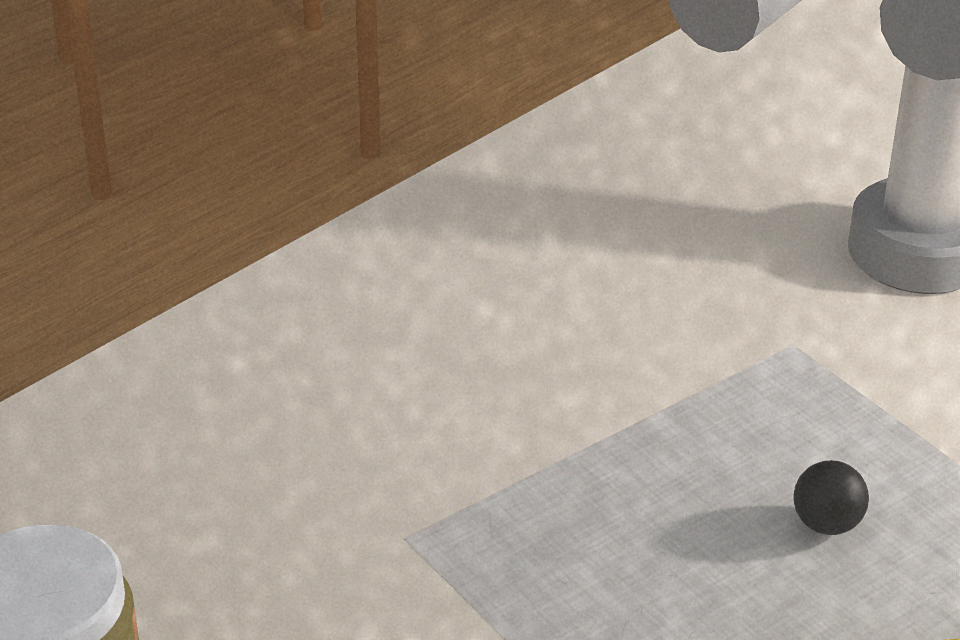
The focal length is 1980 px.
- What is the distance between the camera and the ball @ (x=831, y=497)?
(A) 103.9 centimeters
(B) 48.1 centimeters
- A
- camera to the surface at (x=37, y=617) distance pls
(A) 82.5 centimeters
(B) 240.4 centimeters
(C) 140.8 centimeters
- A
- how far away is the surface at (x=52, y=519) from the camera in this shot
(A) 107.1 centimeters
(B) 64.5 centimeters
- A
